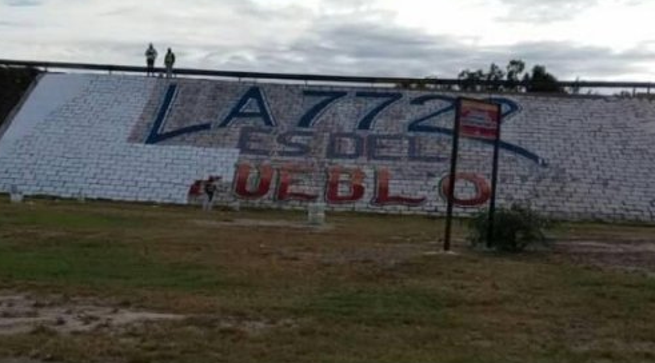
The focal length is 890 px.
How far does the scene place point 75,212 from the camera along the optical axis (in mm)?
24176

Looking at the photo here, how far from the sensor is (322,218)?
2440 centimetres

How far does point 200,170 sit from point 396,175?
718 cm

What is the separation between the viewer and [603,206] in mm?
30780

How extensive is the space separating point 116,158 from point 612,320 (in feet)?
85.5

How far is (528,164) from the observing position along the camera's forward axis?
107 feet

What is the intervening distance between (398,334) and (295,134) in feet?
86.5

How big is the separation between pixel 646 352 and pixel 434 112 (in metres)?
28.1

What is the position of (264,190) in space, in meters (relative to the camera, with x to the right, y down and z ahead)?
(-2.25, 0.31, 31.78)

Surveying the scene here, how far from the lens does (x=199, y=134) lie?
34.6 m

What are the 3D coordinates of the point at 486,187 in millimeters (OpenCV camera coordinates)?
(5603, 211, 31309)

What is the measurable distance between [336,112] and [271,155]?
3.98 metres

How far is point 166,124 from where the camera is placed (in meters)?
35.1

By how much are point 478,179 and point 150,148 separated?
12.3 metres

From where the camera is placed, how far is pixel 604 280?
1278 cm

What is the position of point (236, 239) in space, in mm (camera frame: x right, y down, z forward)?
(-1849, 1182, 18107)

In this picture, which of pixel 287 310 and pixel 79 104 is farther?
pixel 79 104

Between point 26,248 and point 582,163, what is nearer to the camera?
point 26,248

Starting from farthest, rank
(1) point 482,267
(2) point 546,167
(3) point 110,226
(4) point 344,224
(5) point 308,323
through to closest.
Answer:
(2) point 546,167
(4) point 344,224
(3) point 110,226
(1) point 482,267
(5) point 308,323

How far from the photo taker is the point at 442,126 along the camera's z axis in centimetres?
3489

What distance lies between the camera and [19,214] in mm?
22333

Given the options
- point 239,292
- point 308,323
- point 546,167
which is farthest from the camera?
point 546,167

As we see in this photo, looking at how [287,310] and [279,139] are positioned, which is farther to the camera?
[279,139]
